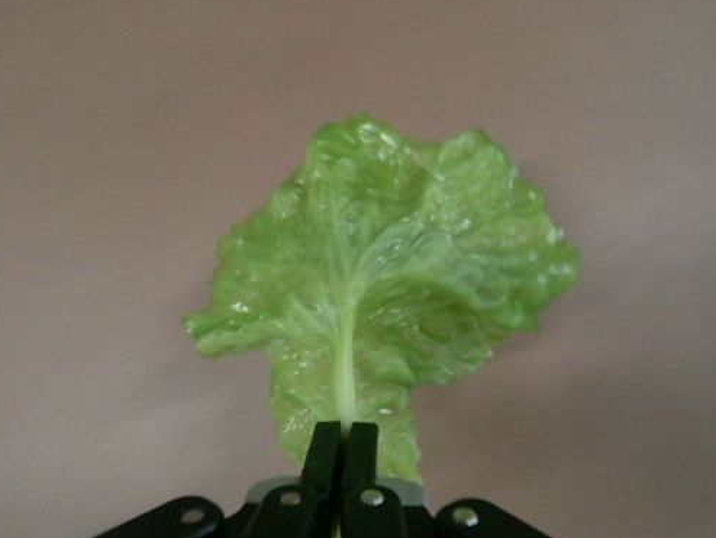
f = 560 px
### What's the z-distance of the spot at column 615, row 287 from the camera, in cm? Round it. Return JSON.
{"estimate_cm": 26}

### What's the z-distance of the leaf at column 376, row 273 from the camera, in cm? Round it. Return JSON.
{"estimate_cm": 19}

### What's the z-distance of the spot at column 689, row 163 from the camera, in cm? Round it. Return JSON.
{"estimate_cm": 27}

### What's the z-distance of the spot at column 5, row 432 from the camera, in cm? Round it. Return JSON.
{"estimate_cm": 27}

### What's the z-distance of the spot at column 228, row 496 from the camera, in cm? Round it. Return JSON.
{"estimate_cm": 25}

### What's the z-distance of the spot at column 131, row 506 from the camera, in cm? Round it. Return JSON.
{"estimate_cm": 26}

